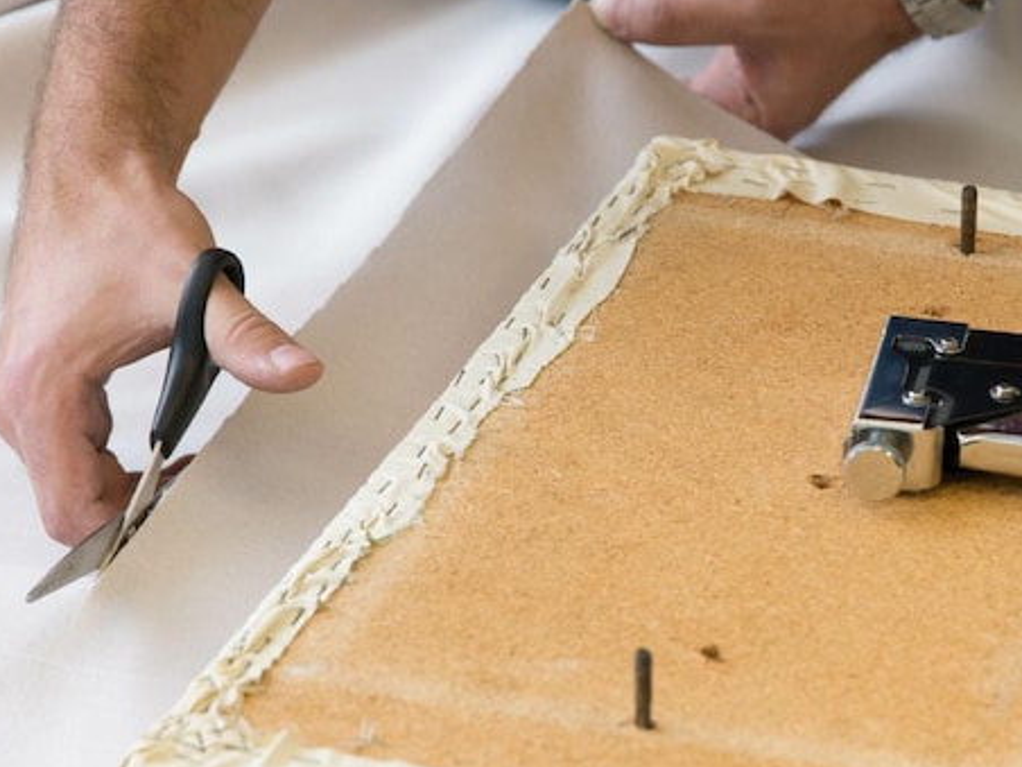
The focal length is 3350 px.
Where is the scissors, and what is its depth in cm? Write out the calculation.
Pixel: (168, 421)
Edge pixels: (37, 598), (231, 254)
Apparent size = sqrt((231 - 37)^2 + (598 - 254)^2) = 395 px
Real size ≈ 13.9 cm
Distance from the camera = focal length * real size / apparent size = 3350 * 13.9 / 395 = 117.9 cm
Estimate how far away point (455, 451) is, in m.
1.176
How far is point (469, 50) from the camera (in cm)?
162.9
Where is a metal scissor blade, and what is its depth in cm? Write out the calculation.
Pixel: (107, 535)
Edge pixels: (32, 600), (161, 451)
Apparent size = sqrt((161 - 32)^2 + (600 - 451)^2) = 197 px
Real size ≈ 7.0 cm
Distance from the camera = focal length * real size / apparent size = 3350 * 7.0 / 197 = 119.0 cm
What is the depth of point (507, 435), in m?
1.185
